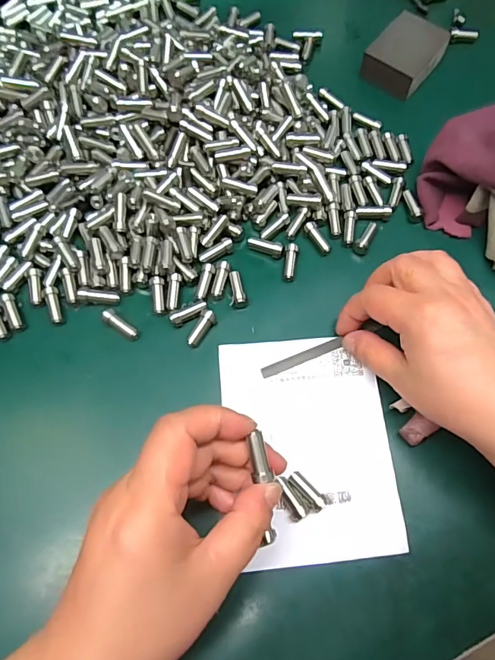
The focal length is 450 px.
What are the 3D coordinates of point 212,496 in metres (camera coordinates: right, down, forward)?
(-0.018, 0.089, 0.239)

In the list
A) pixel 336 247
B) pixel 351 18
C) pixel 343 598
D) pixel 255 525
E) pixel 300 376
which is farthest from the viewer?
pixel 351 18

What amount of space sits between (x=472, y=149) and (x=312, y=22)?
0.778 feet

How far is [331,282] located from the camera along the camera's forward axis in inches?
13.11

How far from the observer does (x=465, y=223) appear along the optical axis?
340mm

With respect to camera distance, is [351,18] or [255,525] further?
[351,18]

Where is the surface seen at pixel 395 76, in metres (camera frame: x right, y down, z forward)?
(0.128, -0.216, 0.381)

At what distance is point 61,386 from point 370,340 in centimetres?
20.9

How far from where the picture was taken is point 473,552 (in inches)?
10.02

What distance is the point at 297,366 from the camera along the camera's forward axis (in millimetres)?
306

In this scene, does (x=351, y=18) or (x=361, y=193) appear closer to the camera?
(x=361, y=193)

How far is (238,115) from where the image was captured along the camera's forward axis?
359mm

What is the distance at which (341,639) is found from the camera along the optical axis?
0.802 ft

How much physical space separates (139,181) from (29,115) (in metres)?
0.111

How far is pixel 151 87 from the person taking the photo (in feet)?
1.194

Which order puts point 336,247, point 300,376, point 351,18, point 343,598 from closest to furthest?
point 343,598 → point 300,376 → point 336,247 → point 351,18

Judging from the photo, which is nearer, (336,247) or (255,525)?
(255,525)

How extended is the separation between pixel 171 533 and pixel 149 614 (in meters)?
0.030

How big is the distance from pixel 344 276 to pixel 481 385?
0.457 ft

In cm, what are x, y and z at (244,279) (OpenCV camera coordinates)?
(-0.2, -3.6, 33.0)

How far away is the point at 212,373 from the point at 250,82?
24.2 centimetres

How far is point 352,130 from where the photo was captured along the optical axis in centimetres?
37.5

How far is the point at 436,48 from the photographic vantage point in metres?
0.385
